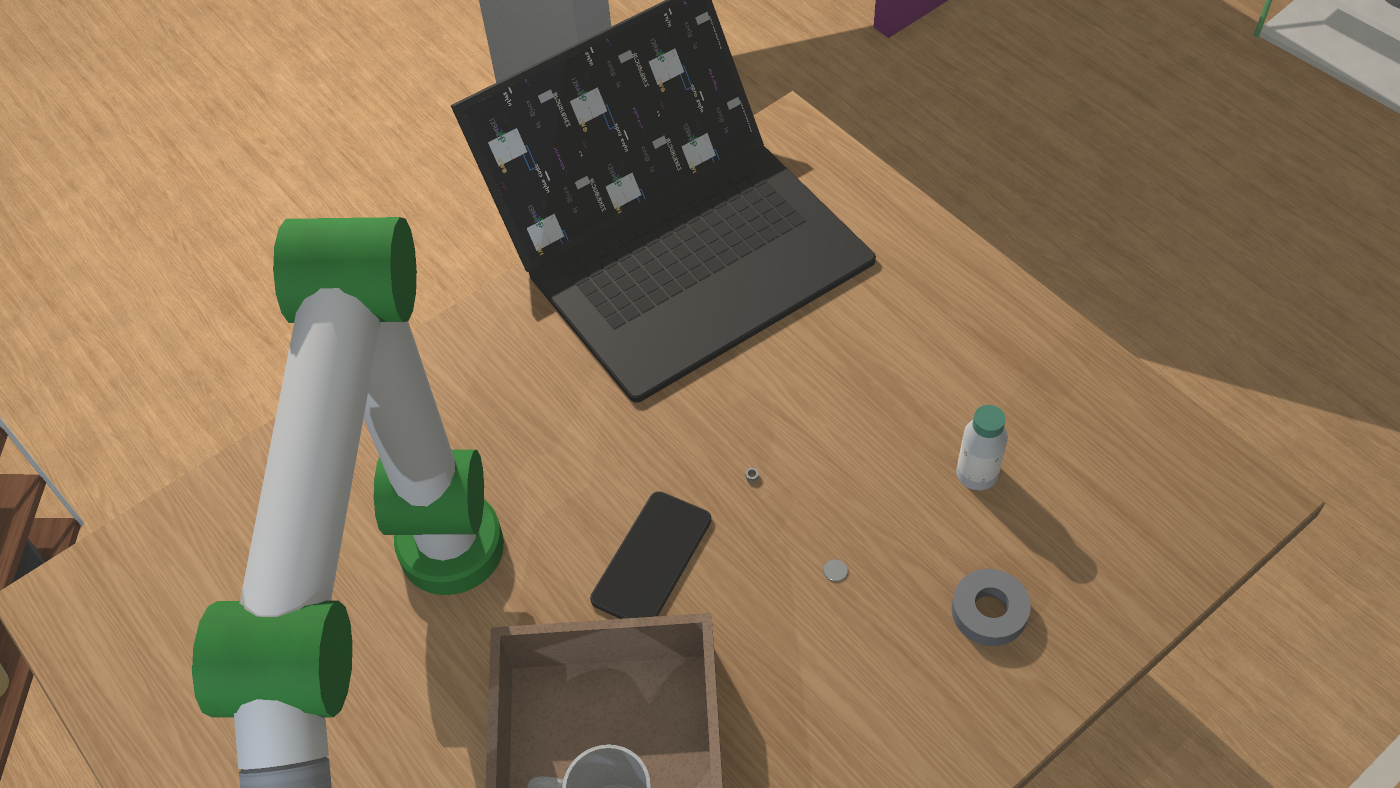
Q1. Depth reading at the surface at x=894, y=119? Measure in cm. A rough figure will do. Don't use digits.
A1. two hundred eighty centimetres

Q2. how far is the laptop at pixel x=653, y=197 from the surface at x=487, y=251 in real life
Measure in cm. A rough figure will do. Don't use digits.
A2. one hundred five centimetres

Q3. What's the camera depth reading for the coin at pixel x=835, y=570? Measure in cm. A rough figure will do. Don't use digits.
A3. one hundred thirty-nine centimetres

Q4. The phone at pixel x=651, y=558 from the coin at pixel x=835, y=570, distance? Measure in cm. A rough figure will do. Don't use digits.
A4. eighteen centimetres

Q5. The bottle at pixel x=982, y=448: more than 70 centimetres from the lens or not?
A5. yes

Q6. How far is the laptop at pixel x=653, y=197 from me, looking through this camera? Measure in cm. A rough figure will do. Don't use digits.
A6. one hundred sixty-six centimetres

